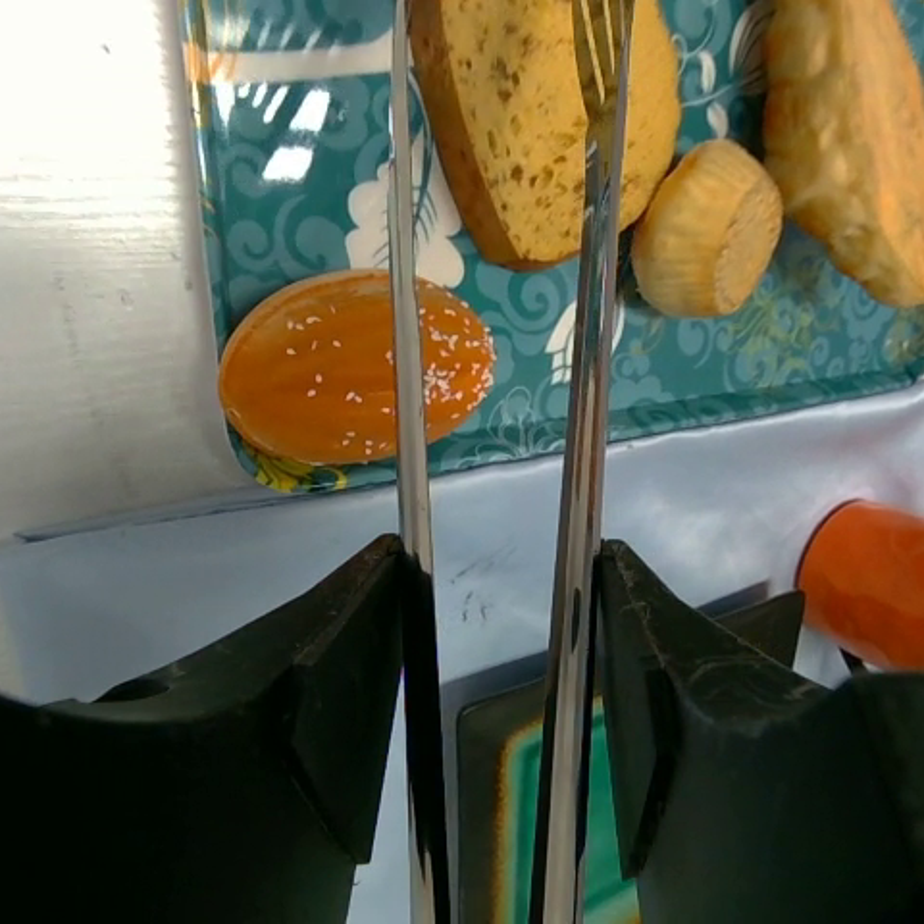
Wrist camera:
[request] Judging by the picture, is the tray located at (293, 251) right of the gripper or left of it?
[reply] left
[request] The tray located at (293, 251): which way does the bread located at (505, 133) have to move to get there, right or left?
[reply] left
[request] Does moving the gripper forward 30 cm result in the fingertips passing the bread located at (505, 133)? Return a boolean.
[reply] true
